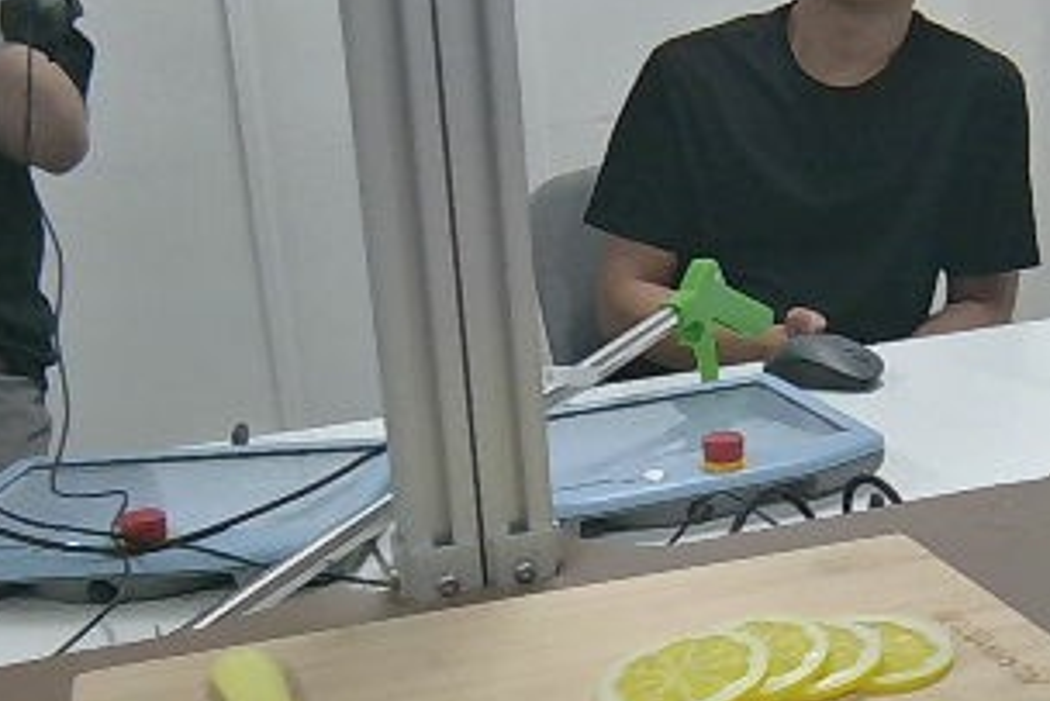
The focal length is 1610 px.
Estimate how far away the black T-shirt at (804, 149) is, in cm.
183.1
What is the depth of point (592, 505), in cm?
102.3
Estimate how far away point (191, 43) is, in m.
2.34
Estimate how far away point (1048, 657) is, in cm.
54.7
